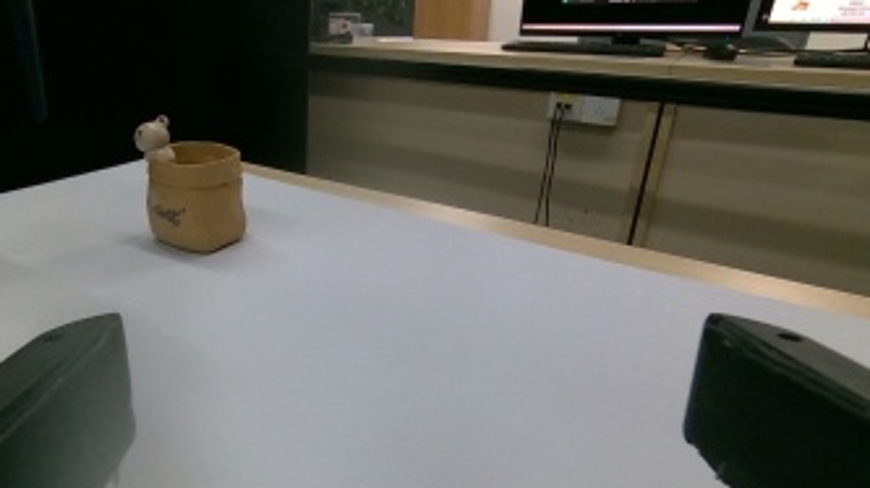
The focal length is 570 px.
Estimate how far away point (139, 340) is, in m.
0.353
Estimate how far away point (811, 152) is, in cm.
125.7
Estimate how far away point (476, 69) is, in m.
1.294
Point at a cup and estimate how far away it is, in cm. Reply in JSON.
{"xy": [194, 194], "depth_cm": 45.2}
